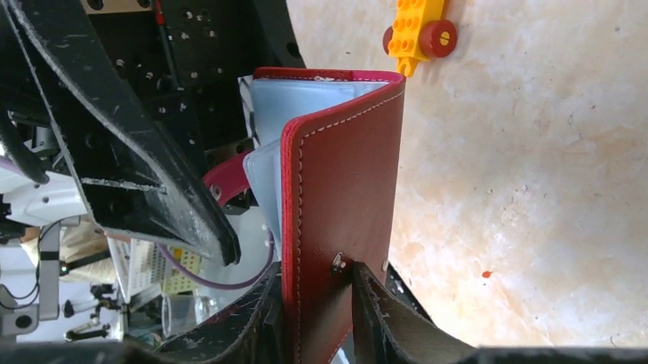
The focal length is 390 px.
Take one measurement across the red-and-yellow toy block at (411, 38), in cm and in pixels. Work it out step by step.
True size ≈ 6.2 cm
Edges: (383, 38), (457, 38)
Apparent size = 457 - 383 = 74 px
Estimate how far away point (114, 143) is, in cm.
16.0
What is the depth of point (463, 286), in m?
0.288
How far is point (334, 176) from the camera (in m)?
0.117
